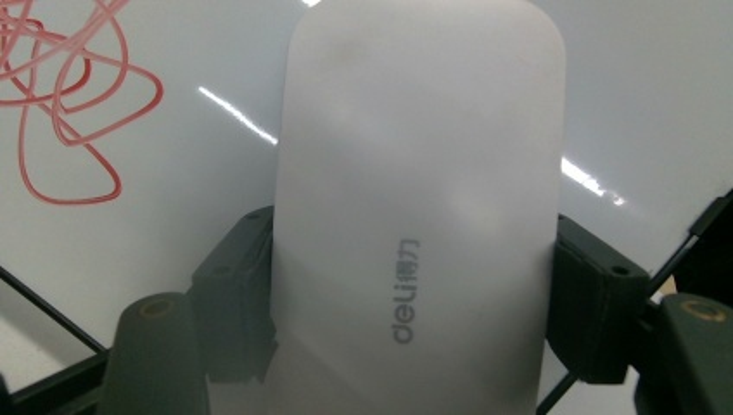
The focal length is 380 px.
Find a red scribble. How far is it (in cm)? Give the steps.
Position in the image: (19, 26)
Opposite edges: (81, 30), (81, 204)
Span in the image = 204 - 30 = 174 px
True span ≈ 5.3 cm
Depth = focal length · true span / span in the image = 380 · 5.3 / 174 = 11.6 cm
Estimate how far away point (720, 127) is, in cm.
10.1
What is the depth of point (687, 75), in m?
0.101
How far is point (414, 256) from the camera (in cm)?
7.7
